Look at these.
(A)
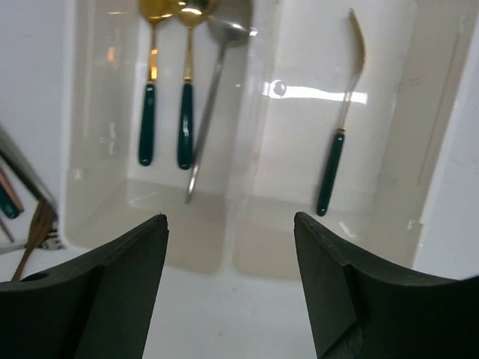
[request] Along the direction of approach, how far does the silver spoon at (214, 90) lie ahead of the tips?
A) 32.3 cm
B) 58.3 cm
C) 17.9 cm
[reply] C)
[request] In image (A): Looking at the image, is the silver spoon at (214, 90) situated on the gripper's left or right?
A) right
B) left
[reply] B)
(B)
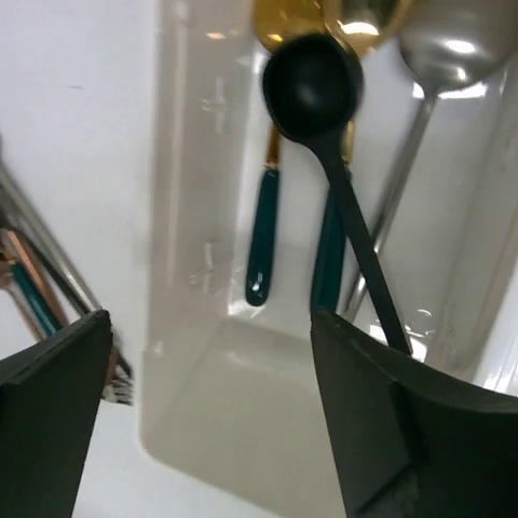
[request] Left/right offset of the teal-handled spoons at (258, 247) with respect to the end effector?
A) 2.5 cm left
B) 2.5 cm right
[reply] B)
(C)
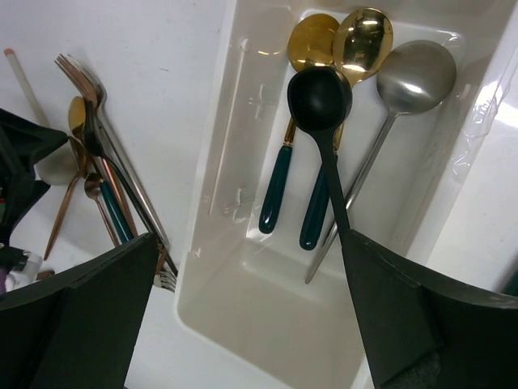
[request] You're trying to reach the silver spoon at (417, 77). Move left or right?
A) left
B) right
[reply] B)
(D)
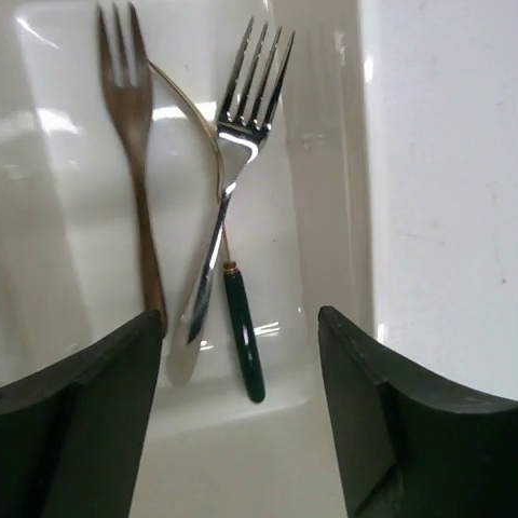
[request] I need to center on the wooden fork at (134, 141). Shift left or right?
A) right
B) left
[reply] B)
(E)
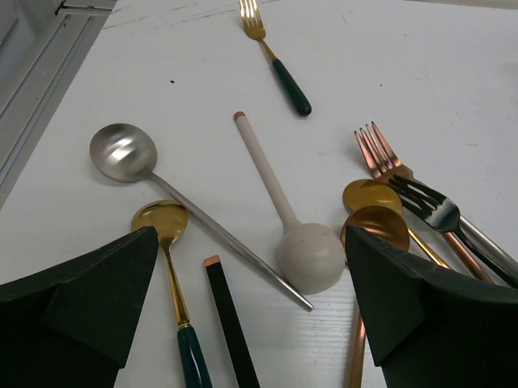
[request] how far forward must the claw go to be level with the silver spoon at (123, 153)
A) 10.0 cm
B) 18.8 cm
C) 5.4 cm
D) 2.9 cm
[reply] A)
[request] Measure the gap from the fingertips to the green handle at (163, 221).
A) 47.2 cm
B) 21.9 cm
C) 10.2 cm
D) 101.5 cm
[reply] C)
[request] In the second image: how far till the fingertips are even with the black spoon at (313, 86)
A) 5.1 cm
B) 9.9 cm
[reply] B)
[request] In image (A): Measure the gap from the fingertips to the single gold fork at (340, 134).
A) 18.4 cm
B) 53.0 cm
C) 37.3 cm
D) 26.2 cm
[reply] A)
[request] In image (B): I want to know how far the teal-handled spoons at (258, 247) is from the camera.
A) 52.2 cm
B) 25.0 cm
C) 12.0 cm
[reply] B)
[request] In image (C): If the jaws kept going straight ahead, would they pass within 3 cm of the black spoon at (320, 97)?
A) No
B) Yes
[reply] A)
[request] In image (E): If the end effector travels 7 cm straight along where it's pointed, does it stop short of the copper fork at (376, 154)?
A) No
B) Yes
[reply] B)
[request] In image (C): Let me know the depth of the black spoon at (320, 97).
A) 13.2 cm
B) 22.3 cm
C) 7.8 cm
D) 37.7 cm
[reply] B)
